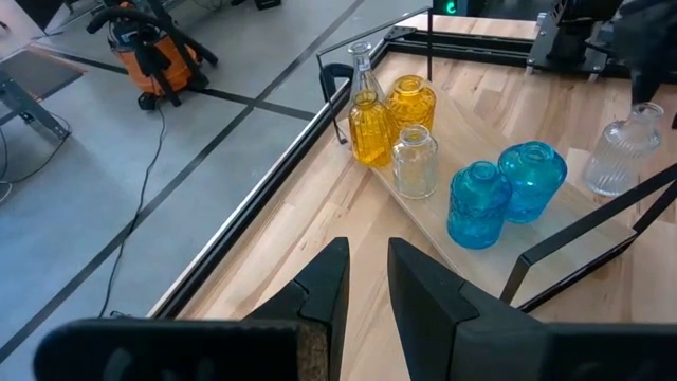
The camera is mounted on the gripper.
(1) Image question: is the amber vase at 409,102 up or down from the blue vase at 480,185?
Solution: up
(2) Taking the blue vase at 480,185 as the reference point, is the yellow vase at 370,118 to the right or to the left in the picture?
Solution: left
(3) Is the yellow vase at 370,118 narrow enough for a 10 cm grip? True or false?
Solution: true
(4) With respect to the amber vase at 409,102, what is the relative position of the yellow vase at 370,118 along the camera's left/right, up/down and forward/back axes? (in cm)
Solution: left by 5.5 cm; down by 2.4 cm; back by 0.7 cm
